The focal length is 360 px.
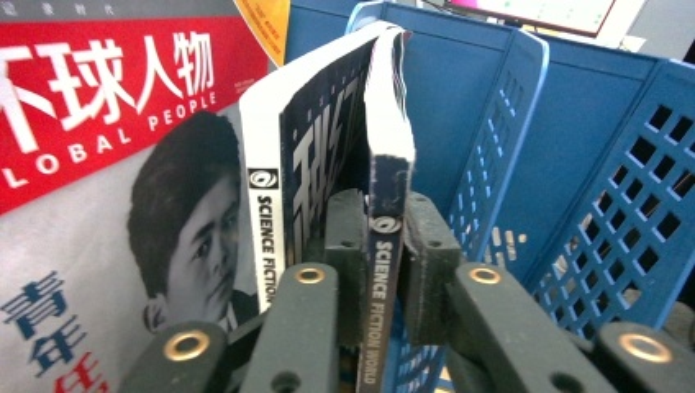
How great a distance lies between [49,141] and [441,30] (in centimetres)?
20.2

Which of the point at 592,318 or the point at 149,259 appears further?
the point at 592,318

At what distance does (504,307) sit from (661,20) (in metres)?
2.98

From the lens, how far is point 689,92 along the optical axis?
175 mm

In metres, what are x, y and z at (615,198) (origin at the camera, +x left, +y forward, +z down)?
(-0.158, 0.208, 0.001)

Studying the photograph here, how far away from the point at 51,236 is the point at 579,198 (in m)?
0.29

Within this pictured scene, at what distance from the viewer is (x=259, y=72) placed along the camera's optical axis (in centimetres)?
23.5

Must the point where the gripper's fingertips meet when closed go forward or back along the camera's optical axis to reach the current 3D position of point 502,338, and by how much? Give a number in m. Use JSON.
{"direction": "back", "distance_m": 0.060}

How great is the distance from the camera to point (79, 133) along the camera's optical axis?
0.12 metres

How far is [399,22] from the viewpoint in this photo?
219 mm

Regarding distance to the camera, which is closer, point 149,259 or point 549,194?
point 149,259

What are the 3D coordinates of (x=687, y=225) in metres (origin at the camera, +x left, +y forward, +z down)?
(-0.150, 0.155, 0.013)

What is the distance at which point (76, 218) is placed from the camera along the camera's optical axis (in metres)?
0.12

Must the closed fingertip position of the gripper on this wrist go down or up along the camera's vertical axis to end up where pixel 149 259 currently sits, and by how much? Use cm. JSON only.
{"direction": "down", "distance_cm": 2.2}

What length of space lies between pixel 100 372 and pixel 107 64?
12.0 cm

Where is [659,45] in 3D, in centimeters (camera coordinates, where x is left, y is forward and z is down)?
(-191.4, 216.1, -92.6)

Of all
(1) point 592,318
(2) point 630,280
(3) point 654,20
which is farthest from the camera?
(3) point 654,20

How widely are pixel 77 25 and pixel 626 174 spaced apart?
0.27 metres

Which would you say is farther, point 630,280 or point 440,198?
point 440,198

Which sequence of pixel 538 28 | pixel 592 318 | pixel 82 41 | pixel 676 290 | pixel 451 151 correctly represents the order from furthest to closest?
pixel 538 28, pixel 451 151, pixel 592 318, pixel 676 290, pixel 82 41

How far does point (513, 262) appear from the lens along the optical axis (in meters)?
0.29

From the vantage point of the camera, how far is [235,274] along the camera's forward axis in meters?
0.26

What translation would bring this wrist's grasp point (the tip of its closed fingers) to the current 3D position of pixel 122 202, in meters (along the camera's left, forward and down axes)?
(0.098, 0.029, -0.004)

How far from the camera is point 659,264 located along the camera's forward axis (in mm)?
163

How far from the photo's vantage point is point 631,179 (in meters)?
0.20

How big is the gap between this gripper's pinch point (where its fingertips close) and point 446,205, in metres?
0.17
